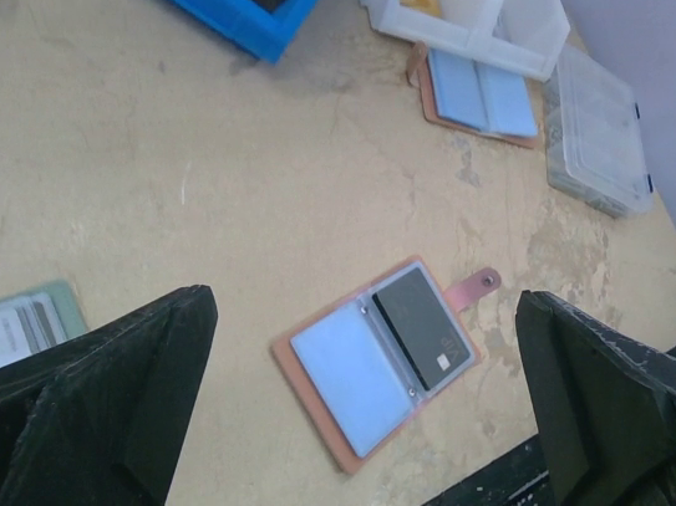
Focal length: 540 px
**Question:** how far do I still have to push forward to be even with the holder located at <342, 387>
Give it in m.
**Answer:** Roughly 0.079 m

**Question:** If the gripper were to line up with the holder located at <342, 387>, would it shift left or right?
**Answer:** Left

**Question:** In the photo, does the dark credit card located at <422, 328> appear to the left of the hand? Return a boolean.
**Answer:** False

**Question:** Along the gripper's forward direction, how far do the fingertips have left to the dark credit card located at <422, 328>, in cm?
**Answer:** Roughly 13.4 cm

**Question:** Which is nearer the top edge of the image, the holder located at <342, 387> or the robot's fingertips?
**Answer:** The robot's fingertips

